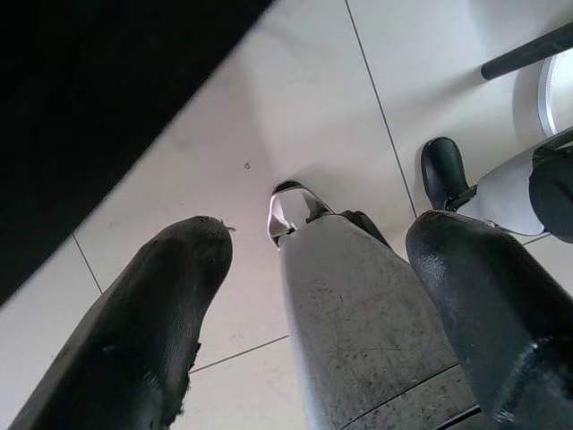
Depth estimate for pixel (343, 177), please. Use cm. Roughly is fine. 64 centimeters
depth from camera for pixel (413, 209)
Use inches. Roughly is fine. 26 inches
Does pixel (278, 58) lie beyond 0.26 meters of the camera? yes
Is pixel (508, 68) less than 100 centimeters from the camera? yes
